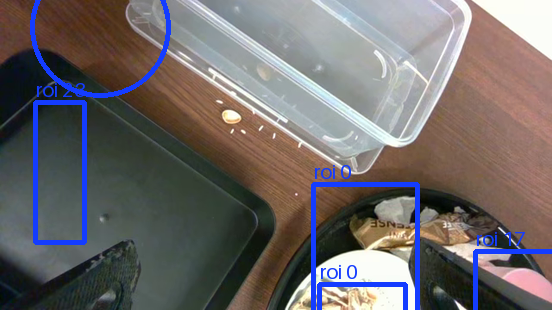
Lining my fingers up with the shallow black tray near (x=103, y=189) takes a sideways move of 16 cm to the left.
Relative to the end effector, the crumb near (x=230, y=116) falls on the left.
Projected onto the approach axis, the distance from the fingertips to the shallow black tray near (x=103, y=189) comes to 15 cm.
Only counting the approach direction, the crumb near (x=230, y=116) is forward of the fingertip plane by 22 cm.
